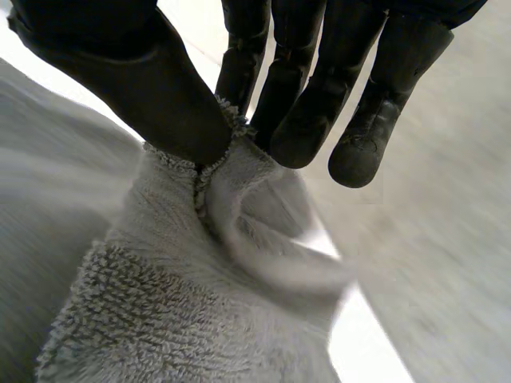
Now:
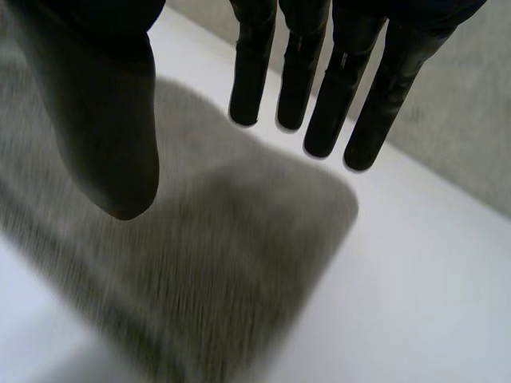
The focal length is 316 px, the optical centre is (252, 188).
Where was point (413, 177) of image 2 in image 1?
[380, 317]
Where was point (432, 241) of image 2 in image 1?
out of view
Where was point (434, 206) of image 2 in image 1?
[391, 364]
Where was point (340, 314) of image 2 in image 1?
out of view
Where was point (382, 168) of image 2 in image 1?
[350, 296]
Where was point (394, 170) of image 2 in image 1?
[363, 302]
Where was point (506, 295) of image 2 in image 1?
out of view
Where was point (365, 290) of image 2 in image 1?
out of view
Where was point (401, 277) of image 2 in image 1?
out of view
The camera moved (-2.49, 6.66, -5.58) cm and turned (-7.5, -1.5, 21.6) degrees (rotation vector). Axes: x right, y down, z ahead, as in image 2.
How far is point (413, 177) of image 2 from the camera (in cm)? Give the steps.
Match in image 1: (380, 317)
Lens distortion: small
Without the rotation = (380, 317) rotated by (7.5, 1.5, -21.6) degrees = (415, 218)
Parallax in y = 218 - 177 = 41 px
Pixels from centre = 218 - 188 = 30 px
Depth = (focal length * move down - pixels from centre * move ahead) / parallax = (316 * 6.66 - 30 * (-5.58)) / 41 = (2104.56 - (-167.4)) / 41 = 2271.96 / 41 = 55.4 cm
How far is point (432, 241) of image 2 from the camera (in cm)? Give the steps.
Match in image 1: out of view, so can't triangulate
Depth: about 41.7 cm
